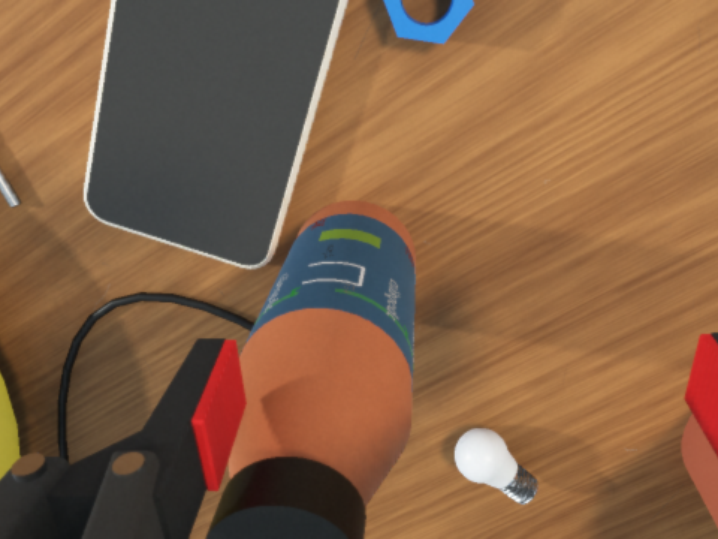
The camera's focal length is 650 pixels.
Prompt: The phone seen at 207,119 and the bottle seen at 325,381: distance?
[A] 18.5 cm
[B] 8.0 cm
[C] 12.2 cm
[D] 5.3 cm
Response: [C]

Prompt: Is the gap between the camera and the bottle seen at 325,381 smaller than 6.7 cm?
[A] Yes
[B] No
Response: [B]

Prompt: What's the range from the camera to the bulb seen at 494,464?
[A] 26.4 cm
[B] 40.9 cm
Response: [A]

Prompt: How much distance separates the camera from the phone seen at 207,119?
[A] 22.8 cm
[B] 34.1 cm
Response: [A]

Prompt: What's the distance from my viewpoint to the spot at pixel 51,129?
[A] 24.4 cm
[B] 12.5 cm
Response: [A]

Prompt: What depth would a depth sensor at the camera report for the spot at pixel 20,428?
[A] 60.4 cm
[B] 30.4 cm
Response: [B]

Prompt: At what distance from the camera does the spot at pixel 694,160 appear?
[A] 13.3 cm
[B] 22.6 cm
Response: [B]

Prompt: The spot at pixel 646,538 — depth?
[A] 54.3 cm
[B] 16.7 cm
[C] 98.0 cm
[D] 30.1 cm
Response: [D]

